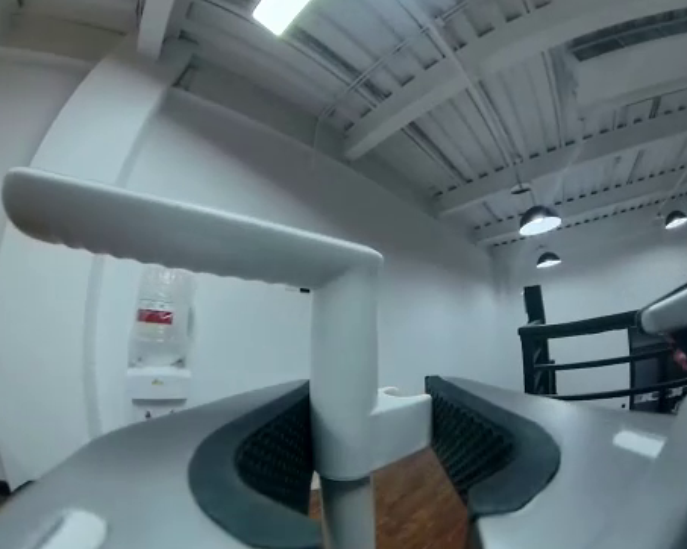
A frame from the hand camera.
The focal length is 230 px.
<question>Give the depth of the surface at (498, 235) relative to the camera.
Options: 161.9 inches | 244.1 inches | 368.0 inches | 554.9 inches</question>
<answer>161.9 inches</answer>
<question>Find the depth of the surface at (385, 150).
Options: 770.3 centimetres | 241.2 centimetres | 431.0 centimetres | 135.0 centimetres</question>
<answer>241.2 centimetres</answer>
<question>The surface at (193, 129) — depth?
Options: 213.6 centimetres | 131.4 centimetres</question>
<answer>131.4 centimetres</answer>
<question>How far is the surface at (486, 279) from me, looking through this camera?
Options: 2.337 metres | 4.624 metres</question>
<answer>4.624 metres</answer>
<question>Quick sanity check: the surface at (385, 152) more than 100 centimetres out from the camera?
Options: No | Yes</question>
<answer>Yes</answer>
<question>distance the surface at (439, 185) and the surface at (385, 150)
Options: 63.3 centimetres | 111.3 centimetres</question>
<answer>111.3 centimetres</answer>
